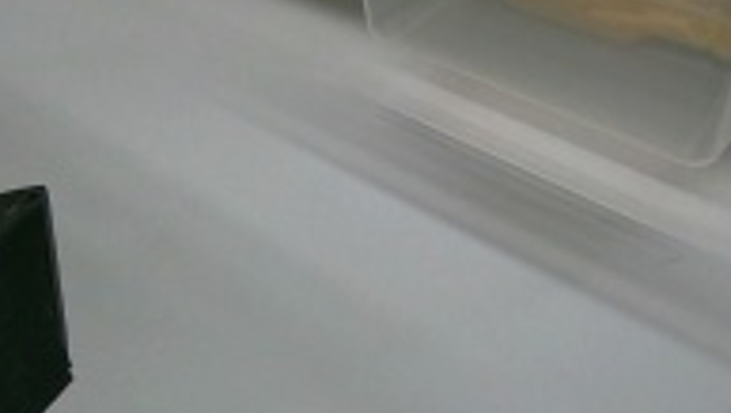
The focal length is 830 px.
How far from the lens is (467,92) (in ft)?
0.887

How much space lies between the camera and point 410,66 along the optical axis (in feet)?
0.934

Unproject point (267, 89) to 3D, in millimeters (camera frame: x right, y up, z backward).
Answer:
(-34, 41, -284)

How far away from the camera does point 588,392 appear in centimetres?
18.5

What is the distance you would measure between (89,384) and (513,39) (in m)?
0.137

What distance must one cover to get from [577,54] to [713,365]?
81mm

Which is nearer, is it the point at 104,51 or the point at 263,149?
the point at 263,149

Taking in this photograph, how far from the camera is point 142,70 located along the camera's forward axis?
0.988ft

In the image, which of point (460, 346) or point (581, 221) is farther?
point (581, 221)

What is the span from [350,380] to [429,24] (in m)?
0.103

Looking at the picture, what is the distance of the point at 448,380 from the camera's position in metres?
0.191

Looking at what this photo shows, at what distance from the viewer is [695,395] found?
0.594ft

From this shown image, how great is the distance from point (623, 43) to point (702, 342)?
0.240 ft

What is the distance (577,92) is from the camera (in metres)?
0.216

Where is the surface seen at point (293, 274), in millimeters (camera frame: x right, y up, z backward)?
(-19, -18, -220)

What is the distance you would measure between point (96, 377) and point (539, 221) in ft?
0.395

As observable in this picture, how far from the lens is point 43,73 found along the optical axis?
1.006 ft

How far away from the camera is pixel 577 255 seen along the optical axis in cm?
21.4

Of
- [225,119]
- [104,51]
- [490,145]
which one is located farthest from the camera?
[104,51]

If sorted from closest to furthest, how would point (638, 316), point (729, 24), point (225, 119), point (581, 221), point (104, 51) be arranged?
point (729, 24)
point (638, 316)
point (581, 221)
point (225, 119)
point (104, 51)

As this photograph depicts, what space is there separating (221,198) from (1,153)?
0.083m

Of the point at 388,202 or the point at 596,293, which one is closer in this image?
the point at 596,293

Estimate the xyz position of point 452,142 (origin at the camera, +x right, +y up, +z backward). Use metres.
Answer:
(0.027, 0.020, -0.253)
